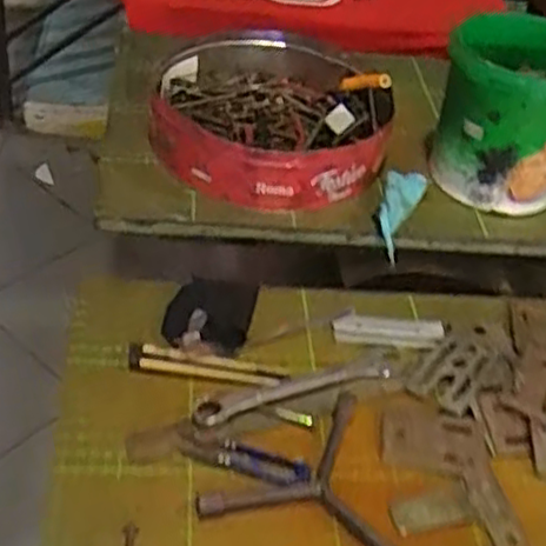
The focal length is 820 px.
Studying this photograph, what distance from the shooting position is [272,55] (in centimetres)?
97.7

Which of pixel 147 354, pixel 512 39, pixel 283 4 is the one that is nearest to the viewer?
pixel 147 354

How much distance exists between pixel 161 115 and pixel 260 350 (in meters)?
0.29

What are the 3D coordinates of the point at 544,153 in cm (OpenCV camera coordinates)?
(27.2, -12.0, 81.7)

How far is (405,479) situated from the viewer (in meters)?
0.61

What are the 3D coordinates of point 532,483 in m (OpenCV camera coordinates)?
(0.193, 0.156, 0.615)

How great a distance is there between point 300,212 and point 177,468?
0.32 meters

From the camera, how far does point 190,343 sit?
0.67 meters

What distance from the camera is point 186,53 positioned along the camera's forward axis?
35.74 inches

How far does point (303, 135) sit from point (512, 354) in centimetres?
31.8

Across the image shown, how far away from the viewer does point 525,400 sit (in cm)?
65.8

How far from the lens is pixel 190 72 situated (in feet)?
3.05

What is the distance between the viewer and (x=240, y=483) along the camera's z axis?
0.58 metres

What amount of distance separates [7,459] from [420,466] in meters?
1.20

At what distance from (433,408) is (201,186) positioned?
0.33 m

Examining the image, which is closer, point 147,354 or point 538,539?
point 538,539

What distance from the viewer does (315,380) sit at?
2.175 feet

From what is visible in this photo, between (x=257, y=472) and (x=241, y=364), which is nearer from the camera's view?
(x=257, y=472)

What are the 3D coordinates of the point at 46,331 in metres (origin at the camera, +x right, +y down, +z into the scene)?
(-0.516, 0.132, 1.859)

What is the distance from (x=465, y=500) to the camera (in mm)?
600

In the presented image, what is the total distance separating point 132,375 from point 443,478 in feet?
0.82

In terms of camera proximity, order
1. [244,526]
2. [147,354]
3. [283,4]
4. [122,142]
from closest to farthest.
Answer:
[244,526]
[147,354]
[122,142]
[283,4]

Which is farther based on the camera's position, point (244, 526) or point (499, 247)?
point (499, 247)
